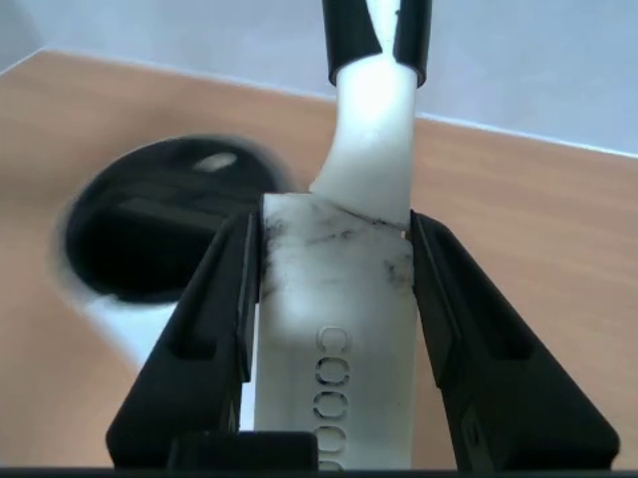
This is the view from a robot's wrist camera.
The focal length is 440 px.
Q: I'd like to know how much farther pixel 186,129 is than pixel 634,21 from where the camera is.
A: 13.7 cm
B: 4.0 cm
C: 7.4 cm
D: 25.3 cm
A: D
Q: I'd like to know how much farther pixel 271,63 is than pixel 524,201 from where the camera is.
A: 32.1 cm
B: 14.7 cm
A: B
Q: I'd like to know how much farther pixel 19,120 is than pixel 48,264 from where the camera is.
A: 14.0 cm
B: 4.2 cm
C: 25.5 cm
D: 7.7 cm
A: C
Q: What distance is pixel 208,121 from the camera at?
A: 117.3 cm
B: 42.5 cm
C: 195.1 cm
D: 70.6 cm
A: D
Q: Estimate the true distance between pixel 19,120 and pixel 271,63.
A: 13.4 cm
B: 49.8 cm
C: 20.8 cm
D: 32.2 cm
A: B
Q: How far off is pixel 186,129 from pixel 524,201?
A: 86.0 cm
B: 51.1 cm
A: B
